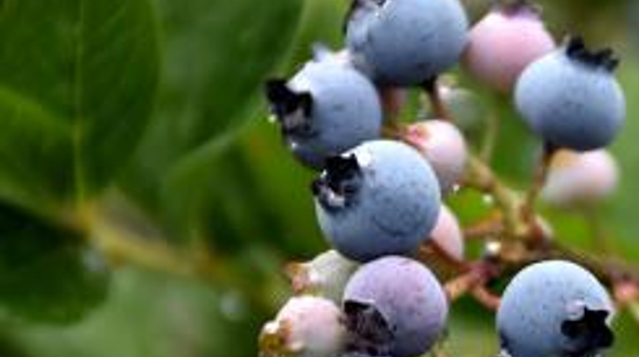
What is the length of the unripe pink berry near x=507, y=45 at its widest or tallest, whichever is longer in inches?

0.5 inches

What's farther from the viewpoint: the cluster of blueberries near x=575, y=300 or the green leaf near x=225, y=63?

the green leaf

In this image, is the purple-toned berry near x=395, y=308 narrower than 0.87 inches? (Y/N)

Y

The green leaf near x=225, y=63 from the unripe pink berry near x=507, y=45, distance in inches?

2.0 inches

